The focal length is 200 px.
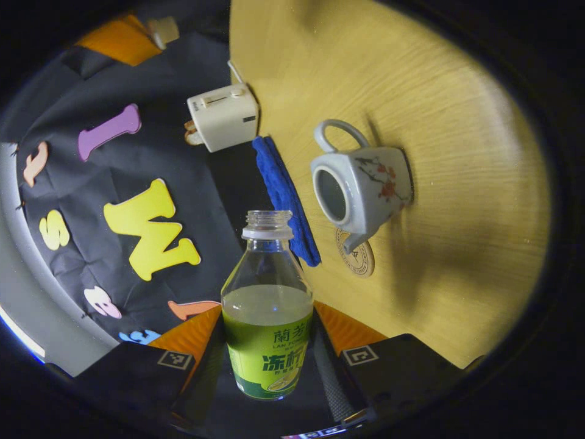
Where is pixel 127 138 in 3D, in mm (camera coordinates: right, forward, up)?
(-553, 424, 328)

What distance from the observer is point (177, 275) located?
559 mm

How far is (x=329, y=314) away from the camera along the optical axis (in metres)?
0.11

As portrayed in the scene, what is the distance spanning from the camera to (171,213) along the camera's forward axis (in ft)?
1.73

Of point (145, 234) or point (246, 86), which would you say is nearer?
point (246, 86)

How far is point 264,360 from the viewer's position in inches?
3.41

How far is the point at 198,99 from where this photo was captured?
0.32 meters

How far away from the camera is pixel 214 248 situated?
1.883ft

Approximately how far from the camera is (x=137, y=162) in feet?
1.52

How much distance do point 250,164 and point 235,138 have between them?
0.14 metres

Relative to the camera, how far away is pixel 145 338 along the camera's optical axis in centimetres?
55.8

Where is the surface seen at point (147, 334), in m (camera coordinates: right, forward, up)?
(-0.664, 0.563, -0.635)

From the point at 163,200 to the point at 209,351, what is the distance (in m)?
0.60

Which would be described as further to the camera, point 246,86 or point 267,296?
point 246,86

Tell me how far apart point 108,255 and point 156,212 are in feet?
1.05

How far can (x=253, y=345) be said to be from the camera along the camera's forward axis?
8.6 centimetres

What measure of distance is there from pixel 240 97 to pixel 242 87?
1.65 inches

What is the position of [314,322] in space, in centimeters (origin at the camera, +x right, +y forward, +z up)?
(1.6, 10.6, -7.3)

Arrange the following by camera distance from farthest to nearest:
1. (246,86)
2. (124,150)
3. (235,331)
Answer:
1. (124,150)
2. (246,86)
3. (235,331)

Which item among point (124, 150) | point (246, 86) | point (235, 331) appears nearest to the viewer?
point (235, 331)

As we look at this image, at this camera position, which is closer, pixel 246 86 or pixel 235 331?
pixel 235 331

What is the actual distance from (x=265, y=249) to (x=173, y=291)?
0.68 m

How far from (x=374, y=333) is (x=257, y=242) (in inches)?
3.55
